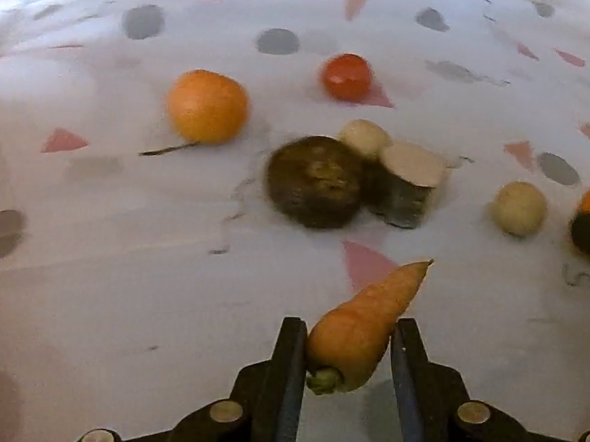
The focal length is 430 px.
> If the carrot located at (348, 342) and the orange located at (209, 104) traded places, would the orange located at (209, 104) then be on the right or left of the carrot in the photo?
Right
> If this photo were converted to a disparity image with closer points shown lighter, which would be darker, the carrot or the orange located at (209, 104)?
The orange
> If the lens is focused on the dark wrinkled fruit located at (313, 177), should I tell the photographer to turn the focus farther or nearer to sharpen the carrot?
Nearer
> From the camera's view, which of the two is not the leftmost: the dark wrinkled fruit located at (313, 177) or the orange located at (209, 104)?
The dark wrinkled fruit
